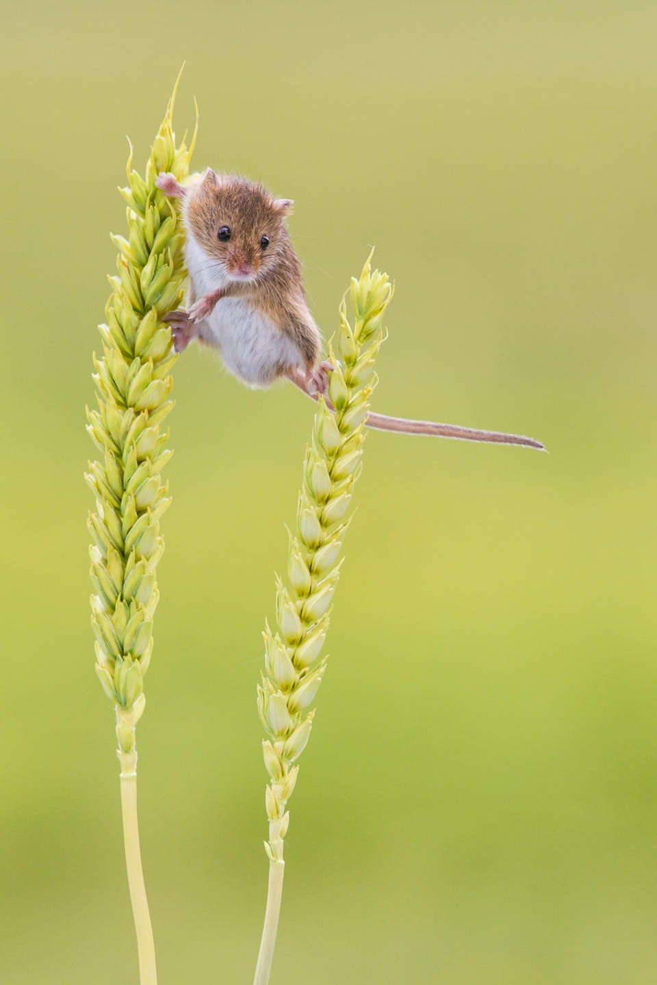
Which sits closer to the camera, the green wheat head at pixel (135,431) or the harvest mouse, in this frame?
The green wheat head
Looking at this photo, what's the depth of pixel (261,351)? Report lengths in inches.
10.4 inches
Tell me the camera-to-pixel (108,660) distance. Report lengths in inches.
7.8 inches
